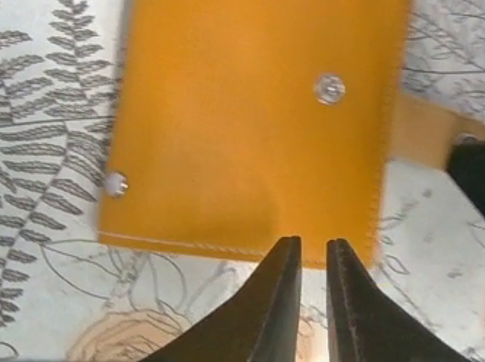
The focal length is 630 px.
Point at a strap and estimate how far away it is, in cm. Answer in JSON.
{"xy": [430, 127], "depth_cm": 21.8}
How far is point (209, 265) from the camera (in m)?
0.181
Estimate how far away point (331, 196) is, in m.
0.190
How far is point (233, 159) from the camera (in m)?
0.175
